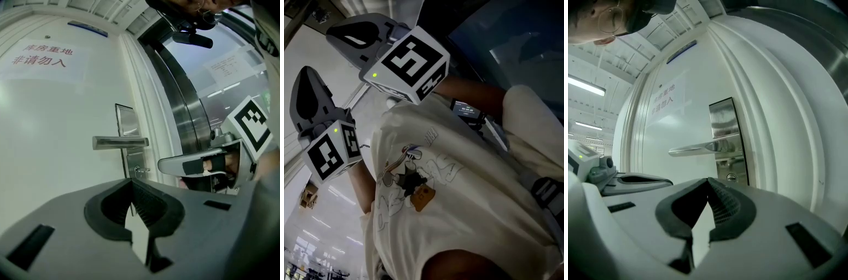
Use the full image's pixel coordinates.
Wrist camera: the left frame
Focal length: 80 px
If I'm looking through this camera, how far away is the steel post at pixel <188, 110>? Round it.
52 centimetres

How far away does the steel lock plate at pixel <127, 123> sit from the point where this was shot? Round it.
24 centimetres

Estimate the camera's range to the surface at <121, 84>. Round it.
27 centimetres

How much depth separates the small key at pixel <141, 170> from the surface at <174, 80>? Round it.
32 centimetres

In the actual world, the steel lock plate at pixel <127, 123> is how far from the small key at pixel <141, 170>? Round it.
14 centimetres

Out of the surface at <168, 107> and the surface at <61, 175>, which is closer in?
The surface at <61, 175>

